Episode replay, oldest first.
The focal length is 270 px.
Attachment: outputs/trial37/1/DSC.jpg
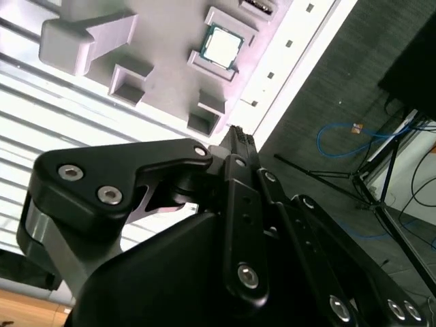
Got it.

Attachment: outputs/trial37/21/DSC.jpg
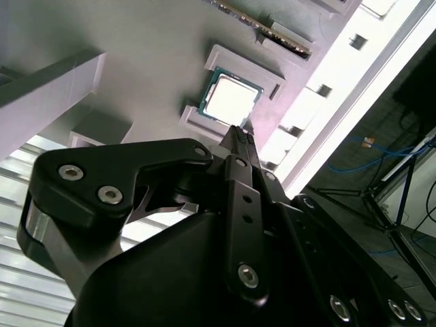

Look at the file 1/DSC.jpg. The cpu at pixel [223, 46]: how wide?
roughly 0.036 m
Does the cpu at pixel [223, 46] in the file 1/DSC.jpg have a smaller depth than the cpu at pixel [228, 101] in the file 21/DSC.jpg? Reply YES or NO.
NO
